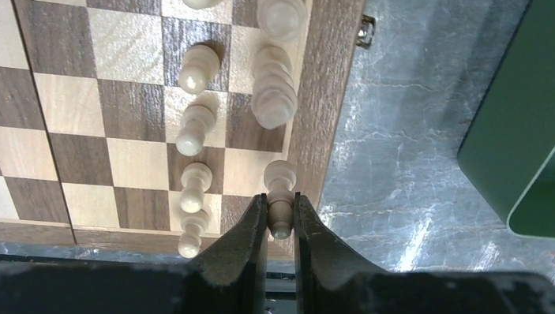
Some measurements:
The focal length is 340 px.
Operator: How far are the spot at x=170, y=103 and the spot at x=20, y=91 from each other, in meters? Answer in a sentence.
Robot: The direct distance between the spot at x=170, y=103 and the spot at x=20, y=91 works out to 0.068 meters.
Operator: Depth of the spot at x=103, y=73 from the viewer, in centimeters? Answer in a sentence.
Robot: In this image, the depth of the spot at x=103, y=73 is roughly 15.7 centimeters.
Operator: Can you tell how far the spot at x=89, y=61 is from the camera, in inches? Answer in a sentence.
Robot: The spot at x=89, y=61 lies at roughly 6.0 inches from the camera.
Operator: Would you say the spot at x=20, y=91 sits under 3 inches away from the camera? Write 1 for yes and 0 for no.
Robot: 0
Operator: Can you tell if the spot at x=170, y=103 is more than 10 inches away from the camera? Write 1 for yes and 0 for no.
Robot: 0
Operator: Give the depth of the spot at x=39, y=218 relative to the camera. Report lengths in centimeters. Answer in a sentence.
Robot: The distance between the lens and the spot at x=39, y=218 is 20.0 centimeters.
